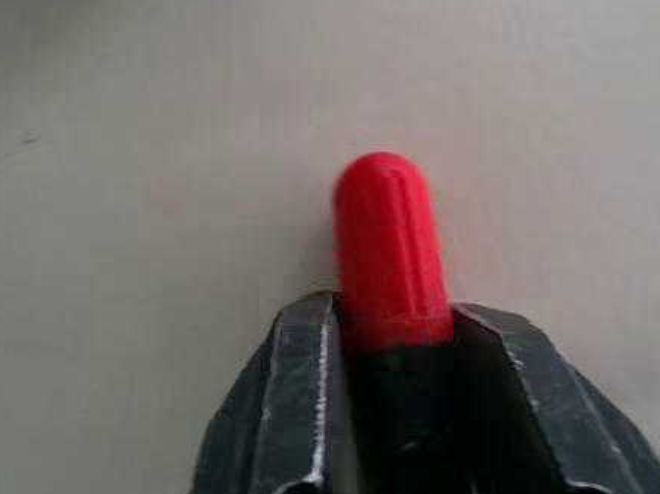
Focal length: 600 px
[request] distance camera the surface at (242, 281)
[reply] about 108 mm
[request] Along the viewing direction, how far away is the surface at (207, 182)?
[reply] about 112 mm
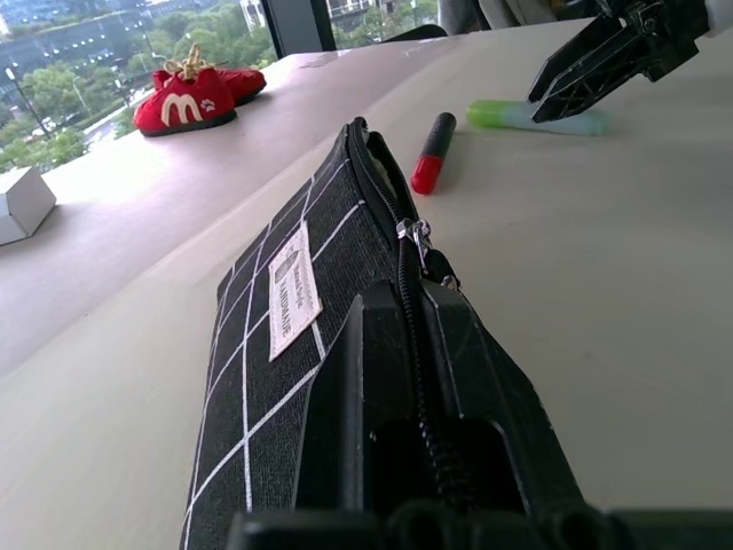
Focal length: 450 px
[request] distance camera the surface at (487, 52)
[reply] about 569 mm
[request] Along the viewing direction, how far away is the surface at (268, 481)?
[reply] about 116 mm
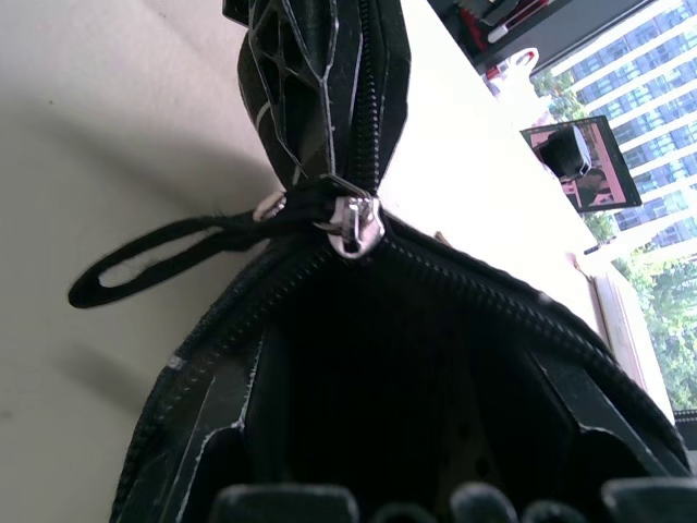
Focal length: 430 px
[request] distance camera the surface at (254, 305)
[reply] about 71 mm
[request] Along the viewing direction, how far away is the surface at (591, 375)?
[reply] about 66 mm
